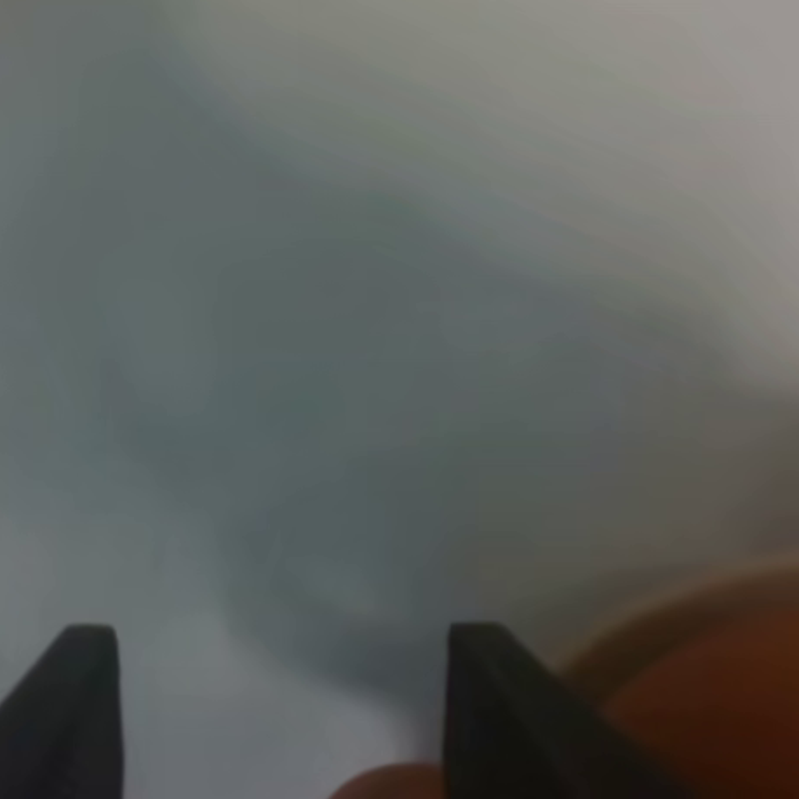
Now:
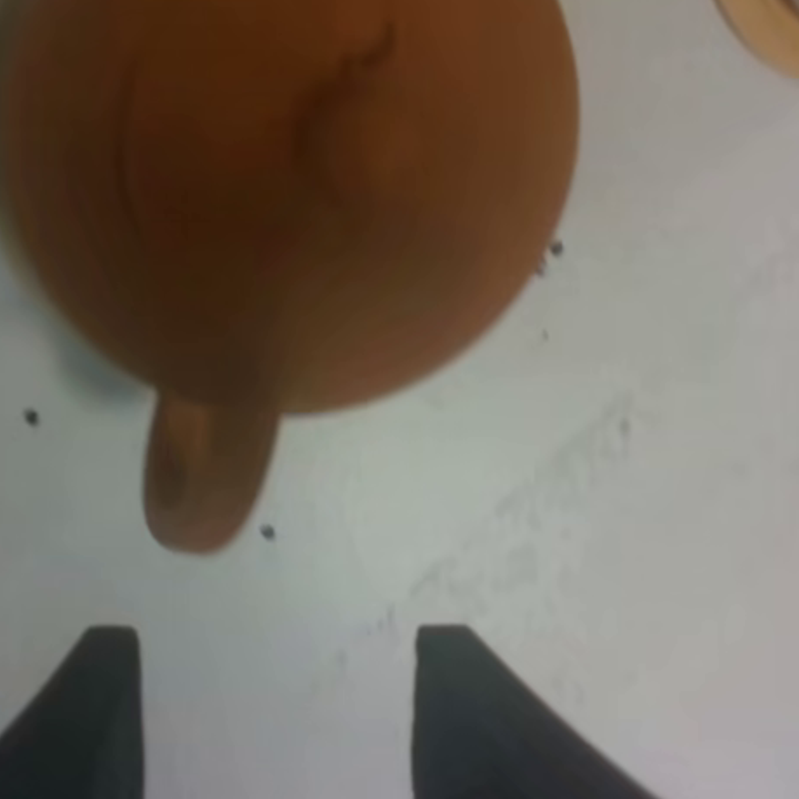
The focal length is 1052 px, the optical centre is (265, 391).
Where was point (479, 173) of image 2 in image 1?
out of view
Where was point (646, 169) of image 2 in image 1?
out of view
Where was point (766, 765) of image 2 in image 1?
out of view
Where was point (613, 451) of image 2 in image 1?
out of view
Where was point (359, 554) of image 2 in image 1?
out of view
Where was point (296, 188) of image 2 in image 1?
out of view
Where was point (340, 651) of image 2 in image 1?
out of view
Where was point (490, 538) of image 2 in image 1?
out of view
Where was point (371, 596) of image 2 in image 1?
out of view
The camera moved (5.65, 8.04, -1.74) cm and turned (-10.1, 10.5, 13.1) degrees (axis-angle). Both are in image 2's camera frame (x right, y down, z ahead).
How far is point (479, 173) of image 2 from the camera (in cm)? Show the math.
Match in image 1: out of view, so can't triangulate
Depth by eye ≈ 14.4 cm
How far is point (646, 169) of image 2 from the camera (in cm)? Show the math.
Match in image 1: out of view, so can't triangulate
Depth by eye ≈ 21.8 cm
